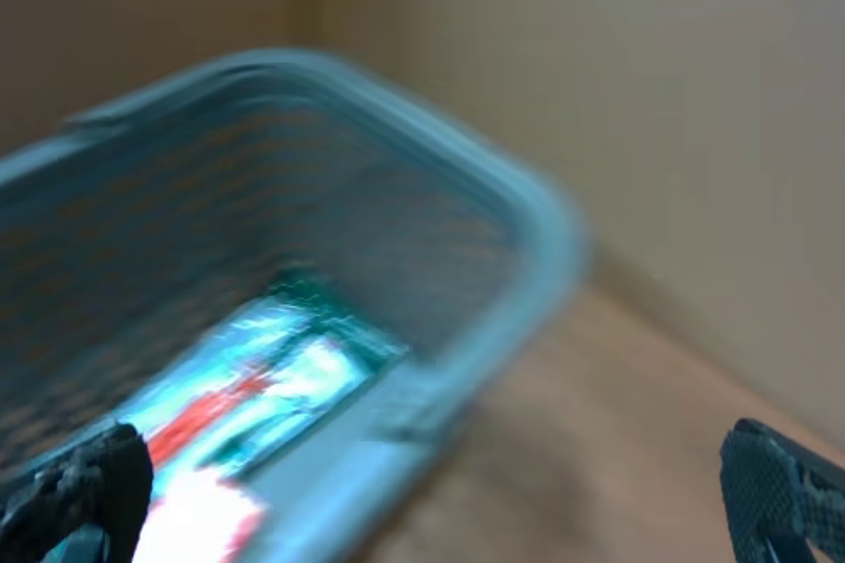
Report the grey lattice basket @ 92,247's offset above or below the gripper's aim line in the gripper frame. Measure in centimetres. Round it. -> down 8
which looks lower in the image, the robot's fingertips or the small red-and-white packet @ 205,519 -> the small red-and-white packet @ 205,519
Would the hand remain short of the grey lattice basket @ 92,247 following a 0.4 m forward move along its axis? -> nope
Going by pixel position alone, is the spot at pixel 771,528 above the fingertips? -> nope
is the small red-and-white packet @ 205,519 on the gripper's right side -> nope
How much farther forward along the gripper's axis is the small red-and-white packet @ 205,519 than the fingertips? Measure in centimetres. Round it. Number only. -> 15
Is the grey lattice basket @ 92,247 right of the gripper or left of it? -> left
